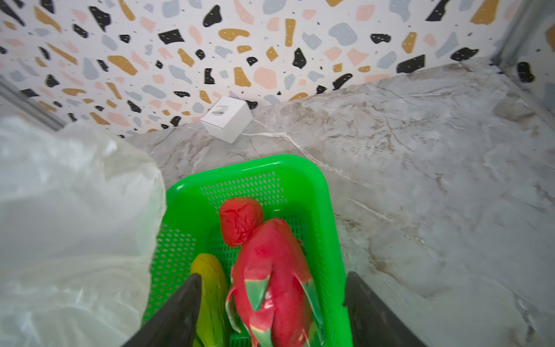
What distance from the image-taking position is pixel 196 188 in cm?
31.1

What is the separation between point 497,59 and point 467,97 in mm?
156

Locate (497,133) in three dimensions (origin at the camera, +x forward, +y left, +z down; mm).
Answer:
(307, -357, -58)

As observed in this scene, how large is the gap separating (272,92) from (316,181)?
352mm

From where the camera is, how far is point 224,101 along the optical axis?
1.647 feet

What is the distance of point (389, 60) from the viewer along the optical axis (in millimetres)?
437

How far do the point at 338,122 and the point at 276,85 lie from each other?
0.632 ft

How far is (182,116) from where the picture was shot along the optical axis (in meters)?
0.603

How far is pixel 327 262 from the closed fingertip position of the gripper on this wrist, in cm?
12.0

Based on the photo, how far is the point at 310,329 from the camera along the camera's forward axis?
198 millimetres

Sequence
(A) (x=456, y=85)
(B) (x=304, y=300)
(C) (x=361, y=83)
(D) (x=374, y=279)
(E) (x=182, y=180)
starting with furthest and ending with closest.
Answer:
(C) (x=361, y=83) > (A) (x=456, y=85) > (E) (x=182, y=180) > (D) (x=374, y=279) > (B) (x=304, y=300)

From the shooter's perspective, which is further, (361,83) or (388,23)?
(361,83)

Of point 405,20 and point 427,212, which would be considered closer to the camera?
point 427,212

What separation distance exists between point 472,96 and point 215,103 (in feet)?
1.884

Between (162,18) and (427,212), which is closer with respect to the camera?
(427,212)

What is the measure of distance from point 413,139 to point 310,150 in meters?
0.180

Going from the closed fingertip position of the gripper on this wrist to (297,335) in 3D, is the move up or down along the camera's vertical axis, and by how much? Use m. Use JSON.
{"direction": "down", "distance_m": 0.101}

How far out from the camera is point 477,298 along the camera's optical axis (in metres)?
0.216

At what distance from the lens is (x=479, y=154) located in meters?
0.297

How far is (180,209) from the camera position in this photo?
0.313 meters

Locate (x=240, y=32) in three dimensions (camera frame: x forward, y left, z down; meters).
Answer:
(0.415, 0.070, -0.281)

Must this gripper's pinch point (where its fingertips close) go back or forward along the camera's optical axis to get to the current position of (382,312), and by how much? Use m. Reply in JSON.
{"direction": "back", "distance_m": 0.027}

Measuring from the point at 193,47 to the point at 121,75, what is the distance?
0.733 ft

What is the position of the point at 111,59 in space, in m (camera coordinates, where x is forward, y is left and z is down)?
(0.475, 0.397, -0.260)

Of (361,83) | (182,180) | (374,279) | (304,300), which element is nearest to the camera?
(304,300)

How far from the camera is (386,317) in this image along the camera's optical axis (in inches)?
2.56

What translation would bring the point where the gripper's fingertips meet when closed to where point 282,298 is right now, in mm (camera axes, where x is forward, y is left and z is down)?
(92, -10, 64)
